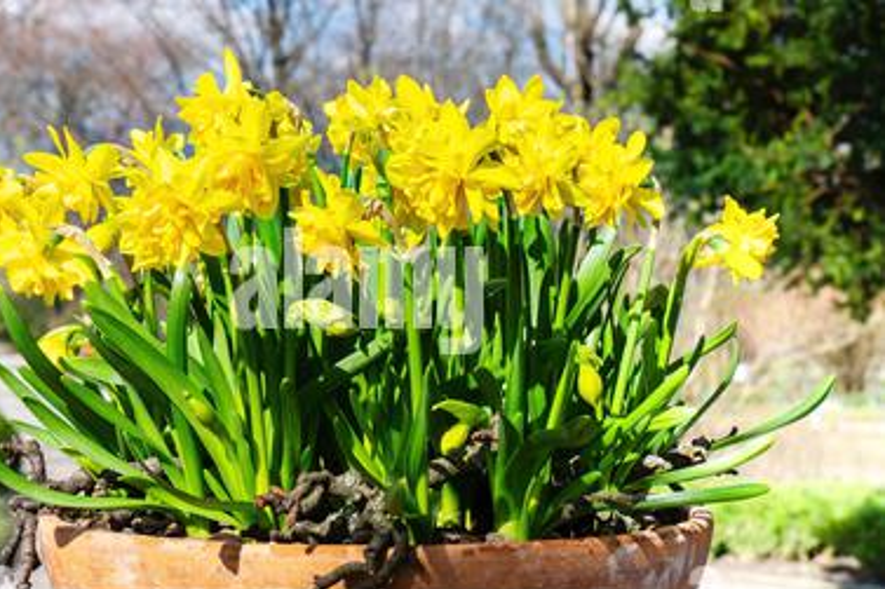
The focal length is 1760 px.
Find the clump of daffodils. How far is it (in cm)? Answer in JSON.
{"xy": [346, 369], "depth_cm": 92.3}
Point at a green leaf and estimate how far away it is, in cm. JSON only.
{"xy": [48, 493], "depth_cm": 94.3}
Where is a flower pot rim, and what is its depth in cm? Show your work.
Pixel: (639, 536)
Edge pixels: (38, 526), (710, 526)
Apparent size = 710 − 38 = 672 px
Actual size ≈ 37.8 cm
Depth = focal length × actual size / apparent size = 1760 × 37.8 / 672 = 99.0 cm
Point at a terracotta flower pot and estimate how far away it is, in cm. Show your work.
Pixel: (419, 576)
Edge pixels: (43, 562), (705, 562)
Apparent size = 705 − 43 = 662 px
Actual size ≈ 34.0 cm
Depth = focal length × actual size / apparent size = 1760 × 34.0 / 662 = 90.4 cm
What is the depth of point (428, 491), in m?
0.917
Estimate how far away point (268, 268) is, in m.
0.933
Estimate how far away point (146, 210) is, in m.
0.878
